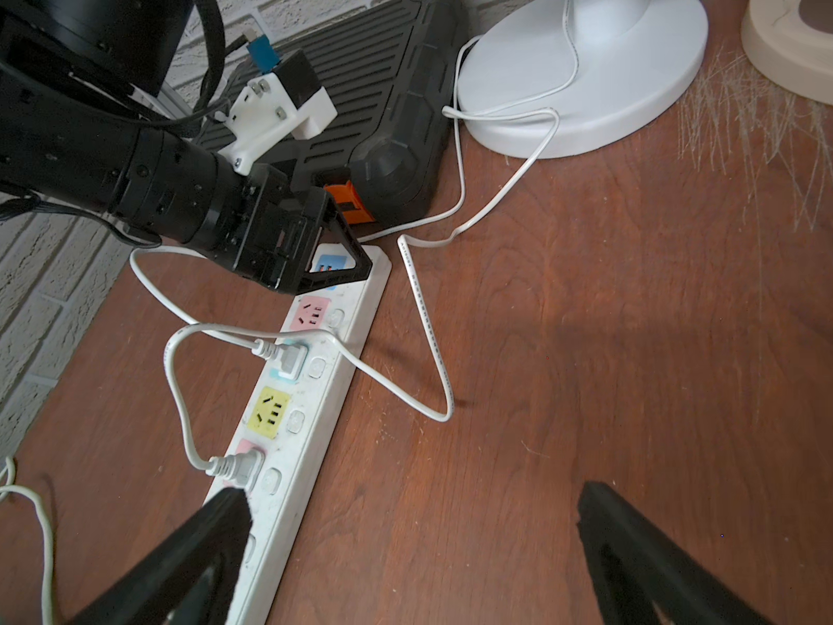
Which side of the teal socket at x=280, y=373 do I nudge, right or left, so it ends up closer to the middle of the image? left
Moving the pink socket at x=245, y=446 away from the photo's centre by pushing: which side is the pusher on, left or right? right
